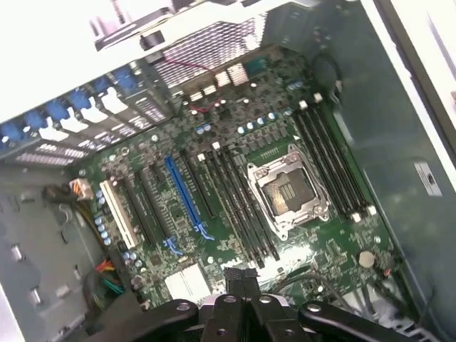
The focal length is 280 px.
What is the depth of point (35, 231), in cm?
25.6
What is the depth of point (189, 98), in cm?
34.1
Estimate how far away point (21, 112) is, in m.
0.20
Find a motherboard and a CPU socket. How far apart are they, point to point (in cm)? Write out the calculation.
Motherboard: pixel (247, 181), depth ≈ 33.2 cm
CPU socket: pixel (290, 195), depth ≈ 34.2 cm
Offset across the image ≈ 5.6 cm
Depth offset = 34.2 - 33.2 = 1.0 cm
Distance = √(offset across the image² + depth offset²) = √(5.6² + 1.0²) = 5.7 cm
